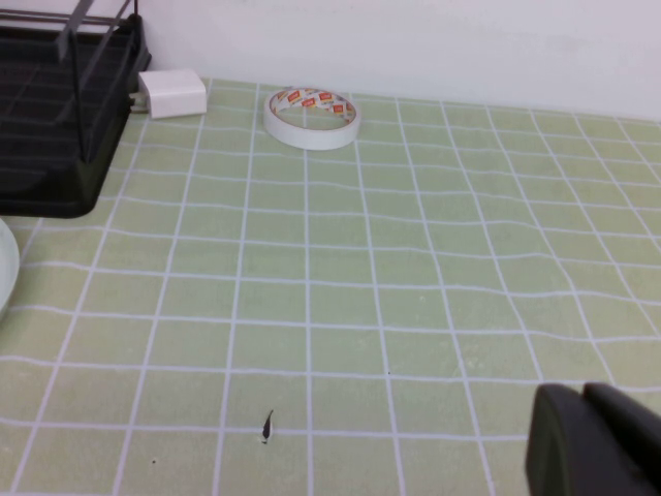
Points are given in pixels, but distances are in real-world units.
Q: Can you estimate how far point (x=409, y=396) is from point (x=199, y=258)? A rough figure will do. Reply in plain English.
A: As the crow flies, point (x=199, y=258) to point (x=409, y=396) is 177mm.
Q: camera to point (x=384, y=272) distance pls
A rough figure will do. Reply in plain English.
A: Point (x=384, y=272) sits 461mm from the camera.
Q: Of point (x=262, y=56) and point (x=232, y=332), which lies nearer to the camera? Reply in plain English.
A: Out of point (x=262, y=56) and point (x=232, y=332), closest to the camera is point (x=232, y=332).
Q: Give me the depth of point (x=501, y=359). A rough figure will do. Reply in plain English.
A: The depth of point (x=501, y=359) is 412mm.
